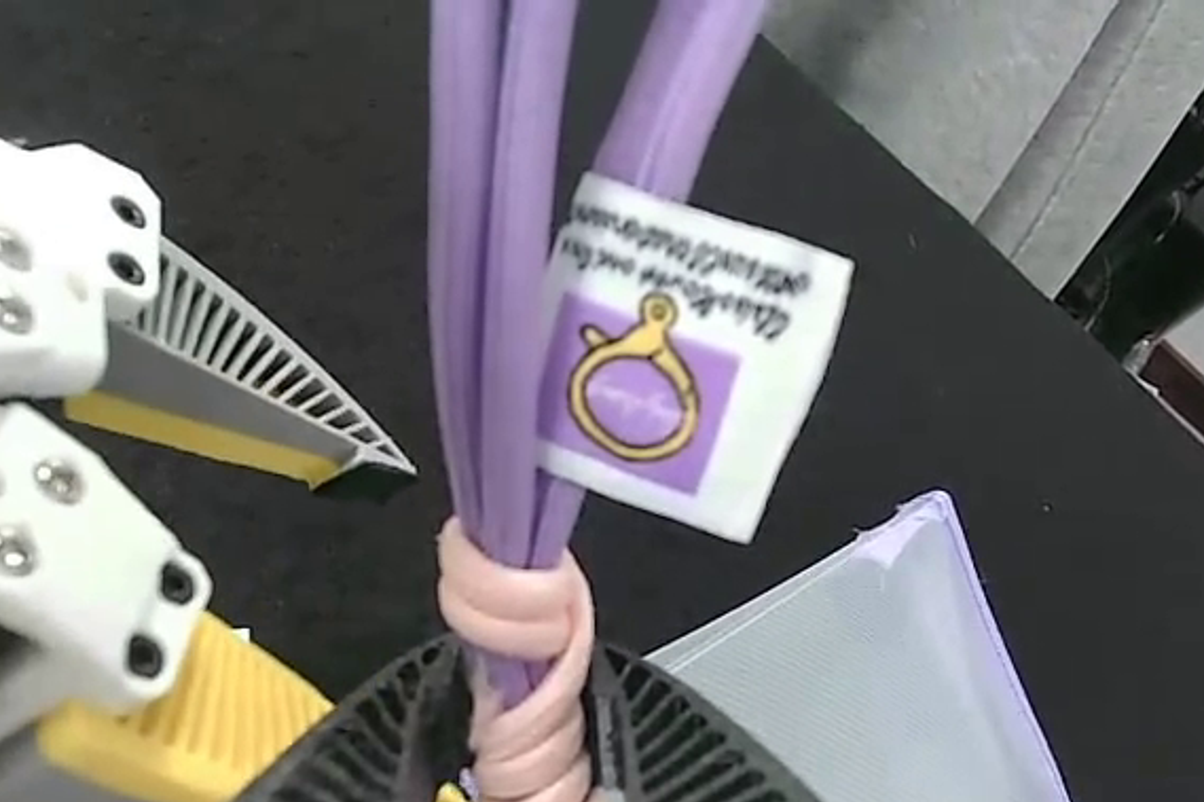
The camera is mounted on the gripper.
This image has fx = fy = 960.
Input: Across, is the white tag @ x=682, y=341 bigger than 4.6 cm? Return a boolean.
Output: false
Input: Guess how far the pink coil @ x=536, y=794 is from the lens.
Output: roughly 12.0 cm
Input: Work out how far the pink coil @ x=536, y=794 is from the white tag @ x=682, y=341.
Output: roughly 6.0 cm
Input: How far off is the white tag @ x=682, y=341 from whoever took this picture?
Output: roughly 9.5 cm
